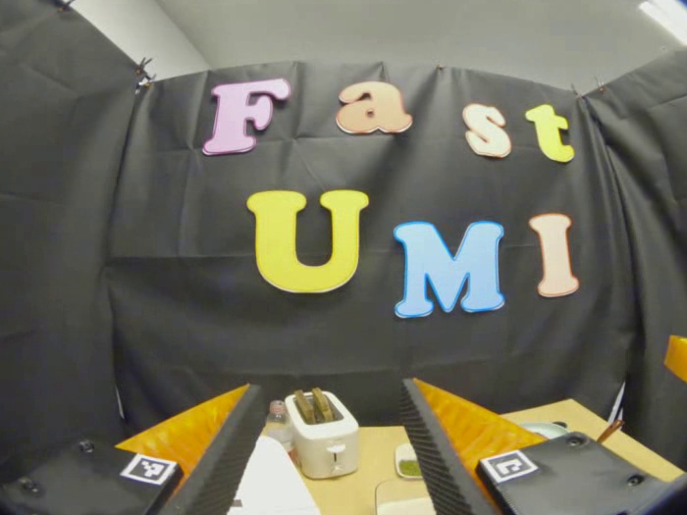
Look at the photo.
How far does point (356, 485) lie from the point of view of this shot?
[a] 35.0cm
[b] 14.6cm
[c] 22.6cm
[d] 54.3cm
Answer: [d]
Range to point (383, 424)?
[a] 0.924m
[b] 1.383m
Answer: [a]
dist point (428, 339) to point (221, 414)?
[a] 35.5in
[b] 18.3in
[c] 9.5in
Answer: [a]
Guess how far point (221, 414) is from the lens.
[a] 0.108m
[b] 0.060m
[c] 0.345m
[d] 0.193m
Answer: [a]
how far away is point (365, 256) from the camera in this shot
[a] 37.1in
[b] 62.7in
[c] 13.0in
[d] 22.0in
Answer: [a]
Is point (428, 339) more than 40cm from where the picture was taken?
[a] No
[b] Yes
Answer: [b]
